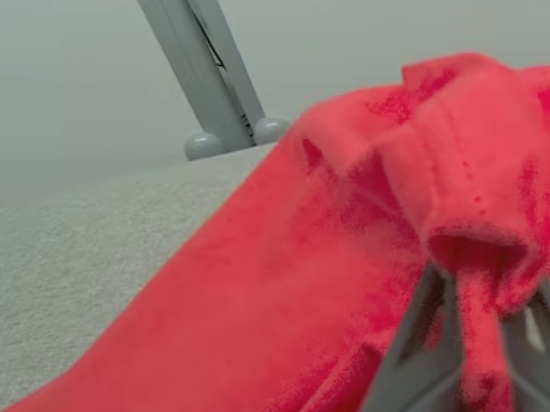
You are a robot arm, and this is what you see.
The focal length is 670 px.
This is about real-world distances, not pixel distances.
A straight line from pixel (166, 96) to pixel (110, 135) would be 7.3cm long.
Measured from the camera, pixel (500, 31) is 59.9cm away.
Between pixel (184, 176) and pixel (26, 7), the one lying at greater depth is pixel (26, 7).
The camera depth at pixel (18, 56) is 69.1cm.
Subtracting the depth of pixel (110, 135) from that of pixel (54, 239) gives -35.5cm.
